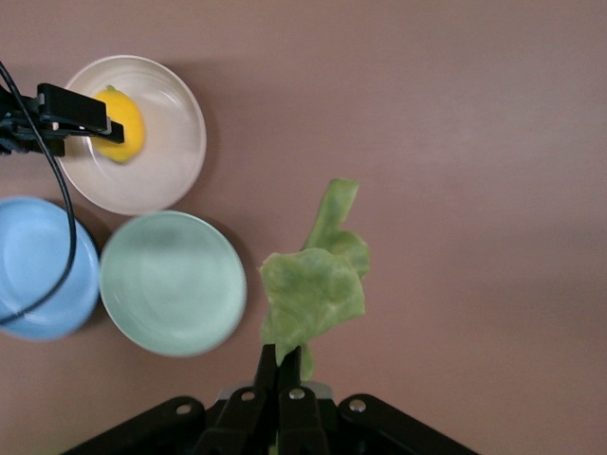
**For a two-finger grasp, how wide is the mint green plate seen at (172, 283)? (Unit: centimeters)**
19.6 centimetres

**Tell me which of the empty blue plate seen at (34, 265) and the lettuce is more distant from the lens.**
the empty blue plate

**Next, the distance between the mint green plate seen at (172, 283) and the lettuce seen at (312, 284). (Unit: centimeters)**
40.8 centimetres

